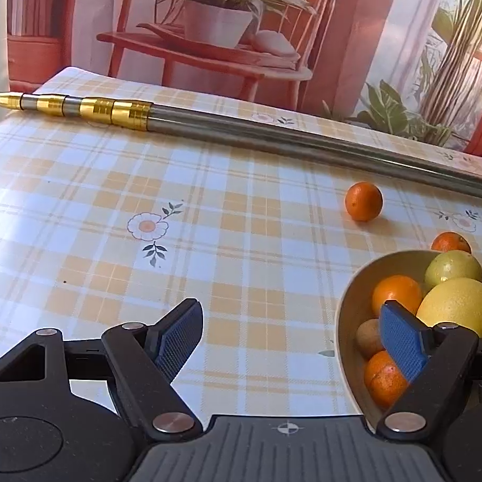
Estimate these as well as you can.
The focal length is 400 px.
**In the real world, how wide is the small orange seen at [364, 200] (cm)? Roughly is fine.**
3 cm.

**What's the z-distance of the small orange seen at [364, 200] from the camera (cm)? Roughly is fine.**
34 cm.

